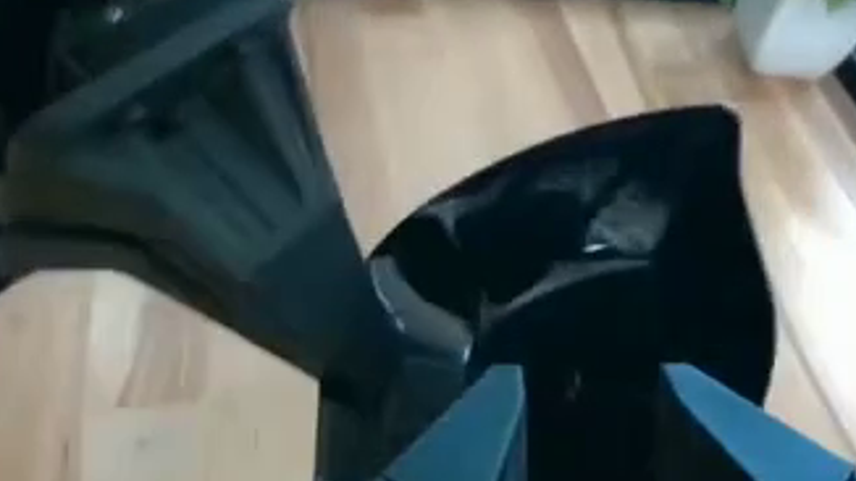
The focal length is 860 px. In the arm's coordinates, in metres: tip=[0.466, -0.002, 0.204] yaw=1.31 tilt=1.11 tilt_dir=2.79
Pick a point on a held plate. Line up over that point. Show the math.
Held plate: at (597, 324)
Going straight down, the gripper lands: below the image
Offset right in the image ≈ 0.009 m
Offset up in the image ≈ 0.043 m
Image right, in the arm's axes = (cos(yaw), sin(yaw)) = (cos(1.31), sin(1.31)) = (0.258, 0.966)
Image up, in the arm's axes = (-sin(yaw), cos(yaw)) = (-0.966, 0.258)
Move = offset right · image right + offset up · image up = 0.009 · (0.258, 0.966) + 0.043 · (-0.966, 0.258) = (-0.039, 0.020) m
Target = tip + move = (0.466, -0.002) + (-0.039, 0.020) = (0.427, 0.018) m
Distance to move = √((-0.039)² + 0.020²) = 0.044 m
Already lined up (within 0.02 m)? 0.044 ≥ 0.02, so no
